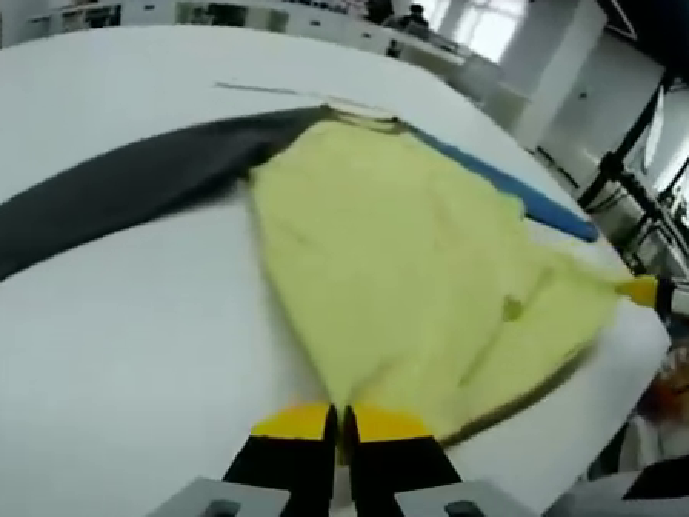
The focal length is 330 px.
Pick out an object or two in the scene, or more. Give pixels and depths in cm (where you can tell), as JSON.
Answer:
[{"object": "sweatshirt", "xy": [419, 274], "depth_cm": 21.4}, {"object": "white table", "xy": [63, 366]}]

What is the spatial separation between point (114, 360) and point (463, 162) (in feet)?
1.534

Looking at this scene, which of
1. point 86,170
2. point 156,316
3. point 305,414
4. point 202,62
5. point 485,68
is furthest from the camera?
point 485,68

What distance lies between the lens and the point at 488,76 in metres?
2.070

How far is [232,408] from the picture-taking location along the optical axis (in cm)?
14.3

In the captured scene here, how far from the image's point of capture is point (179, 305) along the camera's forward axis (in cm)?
17.3

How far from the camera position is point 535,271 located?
0.871 feet

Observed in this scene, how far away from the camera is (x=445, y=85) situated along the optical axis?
37.10 inches

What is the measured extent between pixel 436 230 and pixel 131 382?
240mm

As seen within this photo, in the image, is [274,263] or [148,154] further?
[148,154]

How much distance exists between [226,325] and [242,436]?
0.211 feet

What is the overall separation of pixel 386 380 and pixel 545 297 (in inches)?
7.38

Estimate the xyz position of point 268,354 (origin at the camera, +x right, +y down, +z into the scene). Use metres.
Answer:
(-0.042, 0.053, 0.171)

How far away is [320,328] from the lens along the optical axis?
166mm

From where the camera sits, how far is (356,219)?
24.0cm

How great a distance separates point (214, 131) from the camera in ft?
0.968

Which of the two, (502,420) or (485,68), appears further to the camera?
(485,68)

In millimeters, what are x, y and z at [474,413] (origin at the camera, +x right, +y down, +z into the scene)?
(75, 88, 162)
